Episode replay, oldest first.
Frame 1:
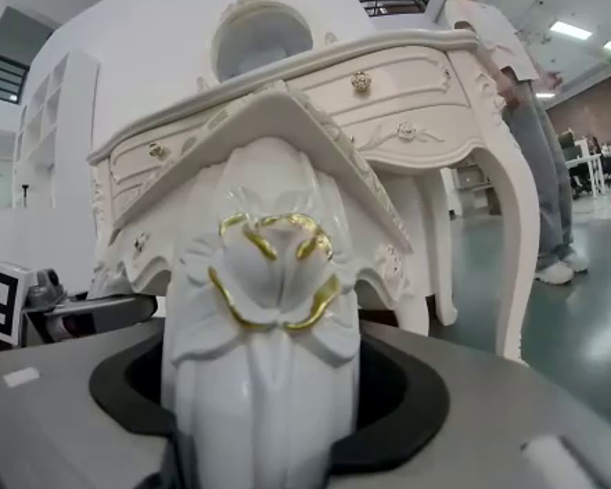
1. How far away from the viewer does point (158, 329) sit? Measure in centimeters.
Somewhere near 7.1 centimetres.
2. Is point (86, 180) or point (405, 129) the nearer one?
Point (405, 129) sits closer.
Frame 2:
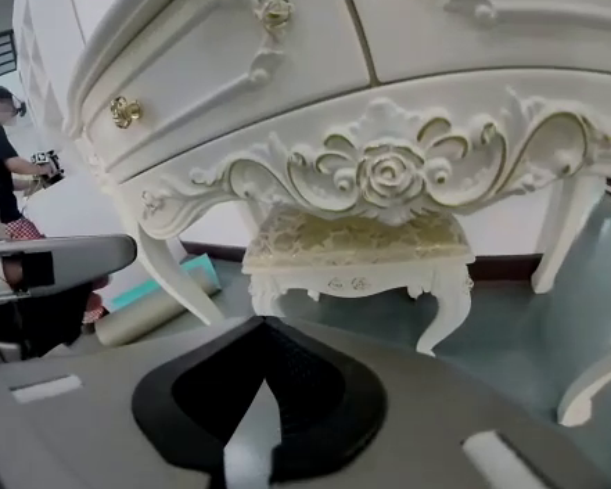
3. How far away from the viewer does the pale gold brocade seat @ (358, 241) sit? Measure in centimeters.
Around 29.4 centimetres.
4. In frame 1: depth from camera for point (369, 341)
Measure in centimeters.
It's about 8.0 centimetres away.
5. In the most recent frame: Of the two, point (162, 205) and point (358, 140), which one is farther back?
I think point (162, 205).
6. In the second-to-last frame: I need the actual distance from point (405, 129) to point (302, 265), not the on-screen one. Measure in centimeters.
Somewhere around 31.2 centimetres.
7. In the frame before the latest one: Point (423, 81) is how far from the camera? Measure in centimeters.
Roughly 26.2 centimetres.
